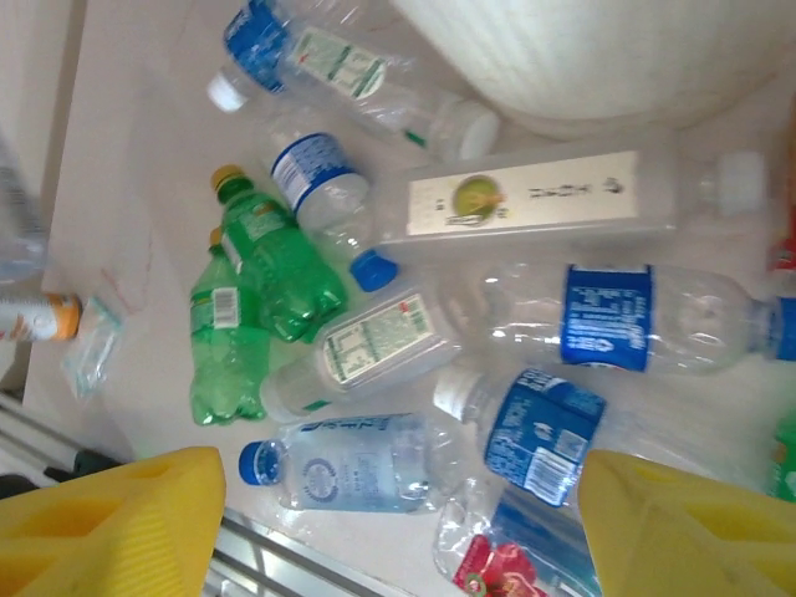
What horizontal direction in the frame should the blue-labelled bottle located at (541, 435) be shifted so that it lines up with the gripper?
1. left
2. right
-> 1
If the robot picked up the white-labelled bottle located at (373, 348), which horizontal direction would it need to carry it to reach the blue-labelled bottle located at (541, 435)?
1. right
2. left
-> 1
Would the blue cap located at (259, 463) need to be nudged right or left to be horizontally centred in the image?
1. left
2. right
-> 2
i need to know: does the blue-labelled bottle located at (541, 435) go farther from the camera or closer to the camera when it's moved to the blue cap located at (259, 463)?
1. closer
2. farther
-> 2
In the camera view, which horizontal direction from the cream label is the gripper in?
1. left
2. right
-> 1
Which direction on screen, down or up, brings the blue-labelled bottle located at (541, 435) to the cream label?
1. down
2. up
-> 2
